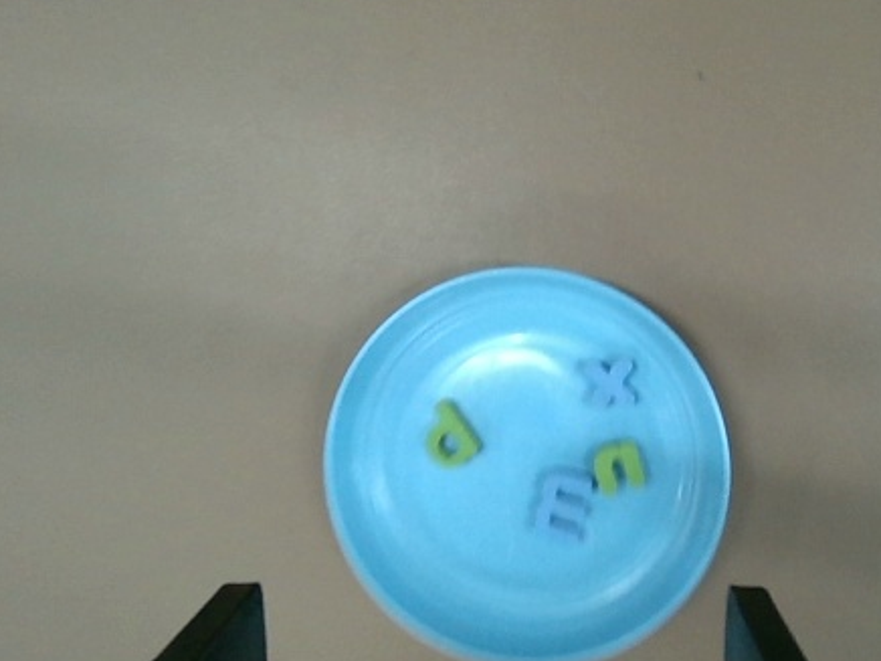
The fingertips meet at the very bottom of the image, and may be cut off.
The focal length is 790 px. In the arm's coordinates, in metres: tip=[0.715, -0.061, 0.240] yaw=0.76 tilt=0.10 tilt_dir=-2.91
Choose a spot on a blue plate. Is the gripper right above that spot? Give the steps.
Blue plate: at (526, 467)
Where the gripper would land: (565, 437)
Gap right in the picture ≈ -0.021 m
Gap up in the picture ≈ -0.016 m
Picture right, in the arm's axes = (cos(yaw), sin(yaw)) = (cos(0.76), sin(0.76)) = (0.725, 0.689)
Picture up, in the arm's axes = (-sin(yaw), cos(yaw)) = (-0.689, 0.725)
Move = gap right × picture right + gap up × picture up = -0.021 × (0.725, 0.689) + (-0.016) × (-0.689, 0.725) = (-0.004, -0.026) m
Target = tip + move = (0.715, -0.061) + (-0.004, -0.026) = (0.711, -0.087) m
Distance to move = √((-0.004)² + (-0.026)²) = 0.026 m
Lined up (within 0.02 m)? 0.026 ≥ 0.02, so no
